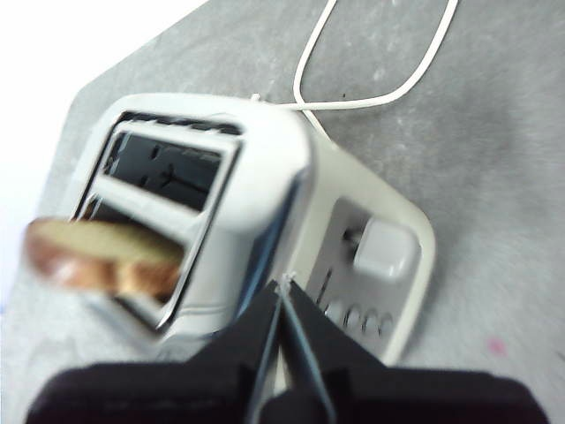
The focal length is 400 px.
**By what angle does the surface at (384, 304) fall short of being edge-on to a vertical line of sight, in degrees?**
approximately 1 degree

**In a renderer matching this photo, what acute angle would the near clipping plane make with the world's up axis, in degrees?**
approximately 46 degrees

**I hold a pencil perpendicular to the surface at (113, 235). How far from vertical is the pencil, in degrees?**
approximately 66 degrees

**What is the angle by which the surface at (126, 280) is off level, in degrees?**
approximately 66 degrees

